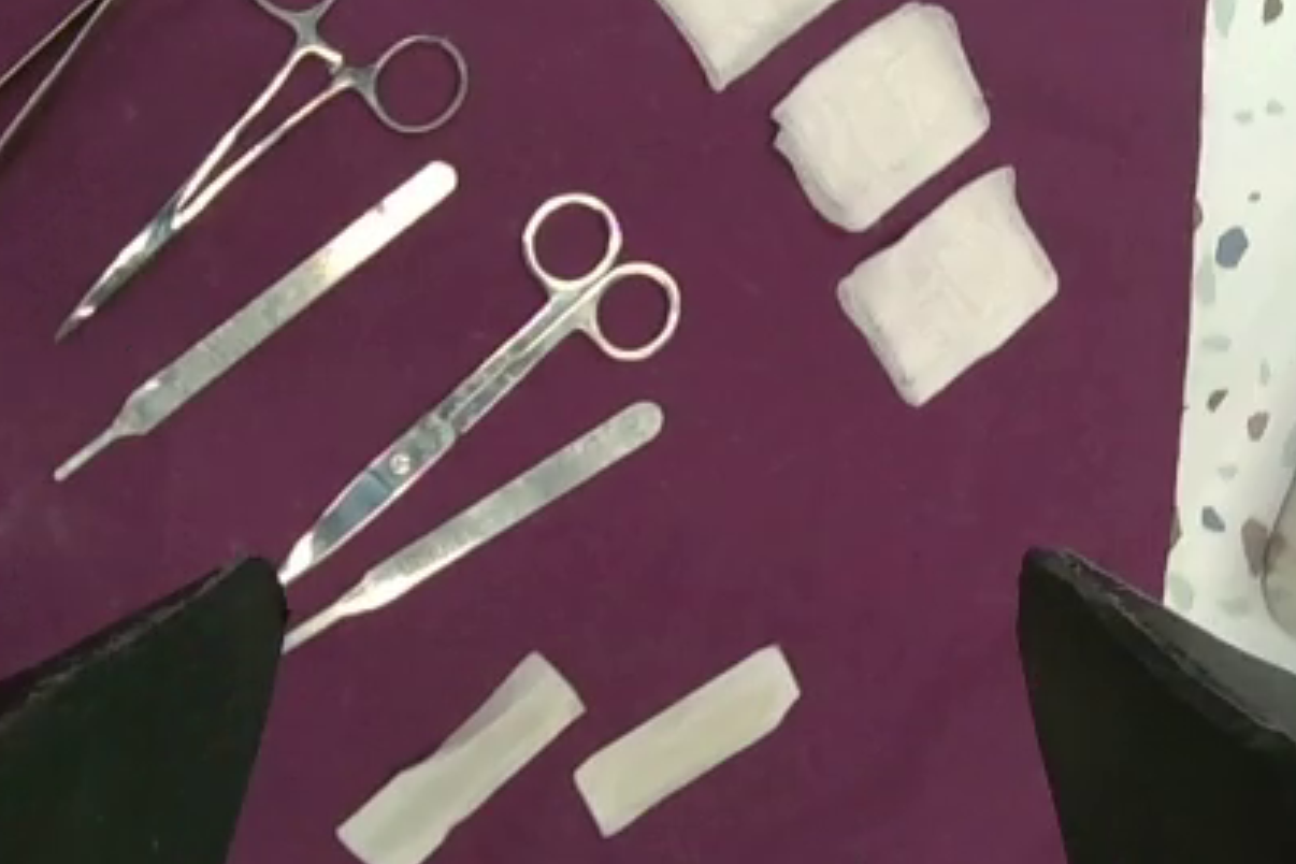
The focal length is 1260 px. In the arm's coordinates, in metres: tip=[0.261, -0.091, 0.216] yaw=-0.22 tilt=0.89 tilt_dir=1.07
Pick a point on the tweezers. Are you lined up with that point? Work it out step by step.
Tweezers: pixel (88, 14)
Where the gripper would land if lowered straight down: (438, 450)
Offset right in the picture ≈ -0.086 m
Offset up in the picture ≈ 0.109 m
Picture right, in the arm's axes = (cos(yaw), sin(yaw)) = (cos(-0.22), sin(-0.22)) = (0.976, -0.218)
Picture up, in the arm's axes = (-sin(yaw), cos(yaw)) = (0.218, 0.976)
Move = offset right × picture right + offset up × picture up = -0.086 × (0.976, -0.218) + 0.109 × (0.218, 0.976) = (-0.060, 0.125) m
Target = tip + move = (0.261, -0.091) + (-0.060, 0.125) = (0.201, 0.034) m
Length of the move = √((-0.060)² + 0.125²) = 0.139 m
Lined up (within 0.02 m)? 0.139 ≥ 0.02, so no
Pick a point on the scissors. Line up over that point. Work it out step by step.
Scissors: pixel (359, 78)
Where the gripper would land if lowered straight down: (438, 450)
Offset right in the picture ≈ -0.021 m
Offset up in the picture ≈ 0.098 m
Picture right, in the arm's axes = (cos(yaw), sin(yaw)) = (cos(-0.22), sin(-0.22)) = (0.976, -0.218)
Picture up, in the arm's axes = (-sin(yaw), cos(yaw)) = (0.218, 0.976)
Move = offset right × picture right + offset up × picture up = -0.021 × (0.976, -0.218) + 0.098 × (0.218, 0.976) = (0.001, 0.100) m
Target = tip + move = (0.261, -0.091) + (0.001, 0.100) = (0.262, 0.009) m
Length of the move = √(0.001² + 0.100²) = 0.100 m
Lined up already (within 0.02 m)? 0.100 ≥ 0.02, so no
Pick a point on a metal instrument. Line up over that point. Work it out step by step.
Metal instrument: pixel (430, 188)
Where the gripper would land if lowered straight down: (438, 450)
Offset right in the picture ≈ -0.002 m
Offset up in the picture ≈ 0.070 m
Picture right, in the arm's axes = (cos(yaw), sin(yaw)) = (cos(-0.22), sin(-0.22)) = (0.976, -0.218)
Picture up, in the arm's axes = (-sin(yaw), cos(yaw)) = (0.218, 0.976)
Move = offset right × picture right + offset up × picture up = -0.002 × (0.976, -0.218) + 0.070 × (0.218, 0.976) = (0.013, 0.069) m
Target = tip + move = (0.261, -0.091) + (0.013, 0.069) = (0.274, -0.022) m
Length of the move = √(0.013² + 0.069²) = 0.070 m
Lined up already (within 0.02 m)? 0.070 ≥ 0.02, so no
